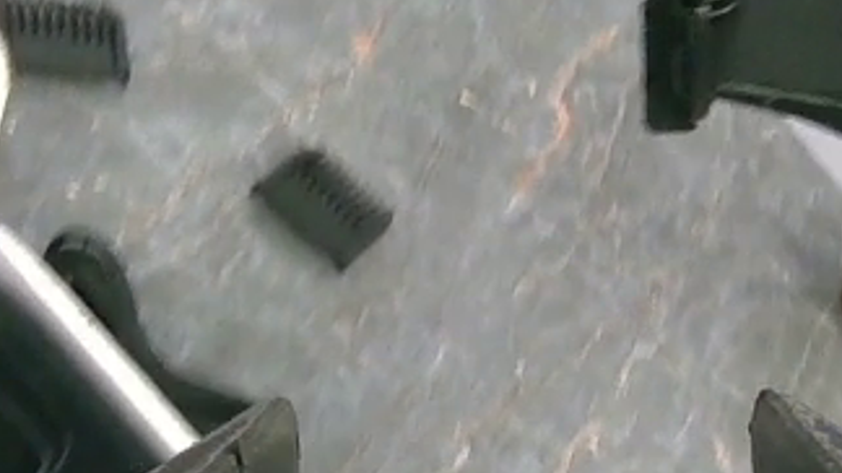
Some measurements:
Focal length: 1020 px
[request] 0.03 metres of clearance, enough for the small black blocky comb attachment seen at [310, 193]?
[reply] No.
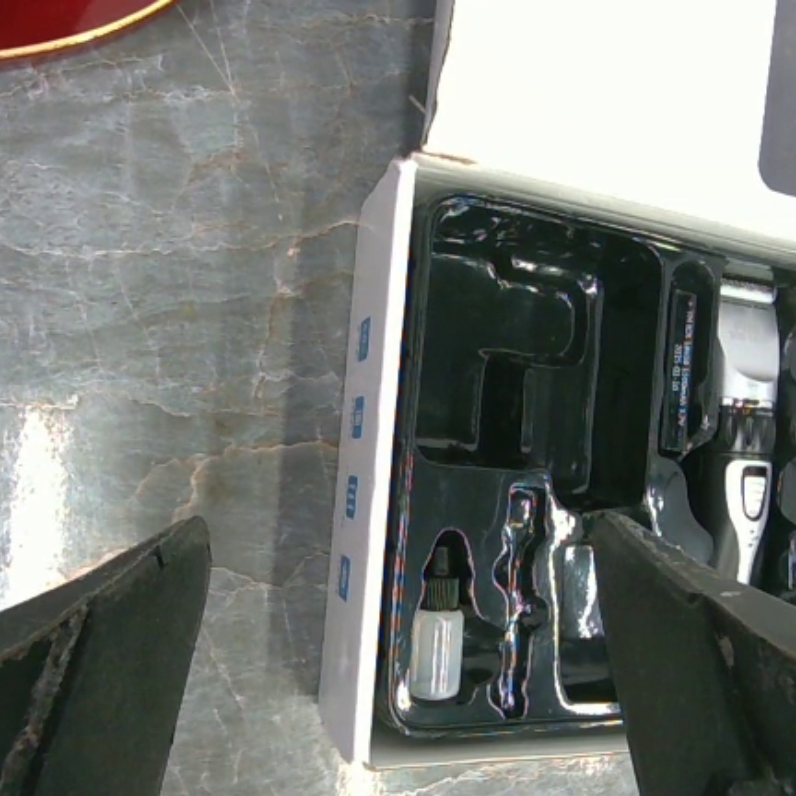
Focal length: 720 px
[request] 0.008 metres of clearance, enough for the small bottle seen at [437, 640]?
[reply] No.
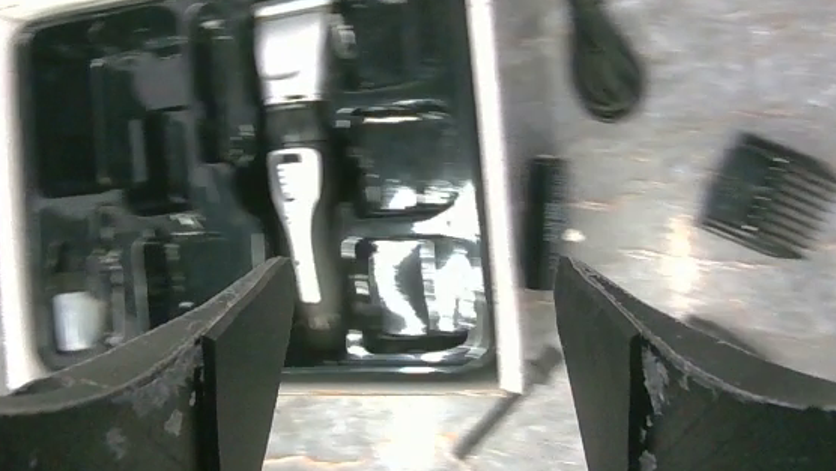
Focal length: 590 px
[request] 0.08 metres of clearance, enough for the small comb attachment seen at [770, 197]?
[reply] Yes.
